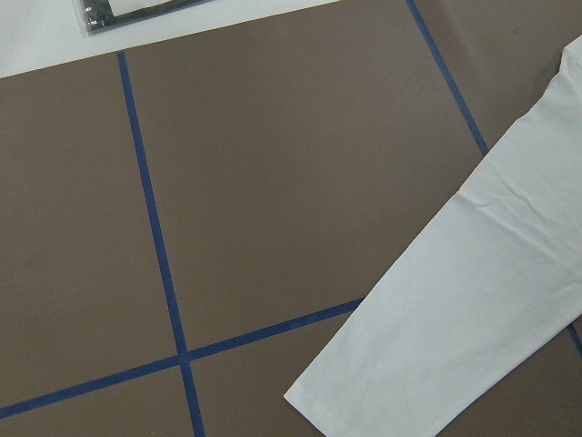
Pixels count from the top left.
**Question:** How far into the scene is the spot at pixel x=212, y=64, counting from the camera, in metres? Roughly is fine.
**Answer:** Roughly 0.55 m.

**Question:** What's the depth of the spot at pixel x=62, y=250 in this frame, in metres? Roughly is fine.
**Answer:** It's 0.47 m away.

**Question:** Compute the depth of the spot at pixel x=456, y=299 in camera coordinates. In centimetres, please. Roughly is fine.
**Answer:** Approximately 46 cm.

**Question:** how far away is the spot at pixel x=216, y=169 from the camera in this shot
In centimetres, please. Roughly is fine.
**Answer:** It's about 50 cm away.

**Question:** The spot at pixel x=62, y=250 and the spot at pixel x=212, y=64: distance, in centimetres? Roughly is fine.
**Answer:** Close to 29 cm.

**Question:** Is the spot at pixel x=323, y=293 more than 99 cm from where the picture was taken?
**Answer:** no

